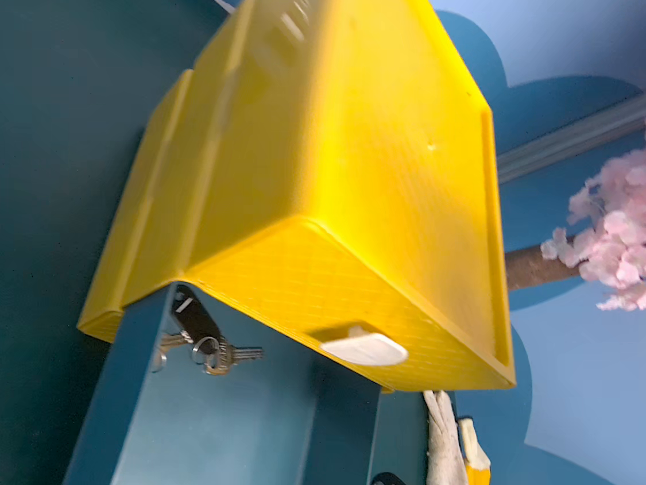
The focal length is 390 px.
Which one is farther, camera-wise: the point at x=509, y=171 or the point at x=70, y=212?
The point at x=509, y=171.
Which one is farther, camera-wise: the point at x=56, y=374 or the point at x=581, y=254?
The point at x=581, y=254.
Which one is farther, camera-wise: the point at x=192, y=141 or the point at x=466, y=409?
The point at x=466, y=409.
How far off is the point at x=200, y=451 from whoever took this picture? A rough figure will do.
0.22 metres.
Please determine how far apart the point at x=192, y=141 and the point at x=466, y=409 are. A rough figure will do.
0.71 metres.
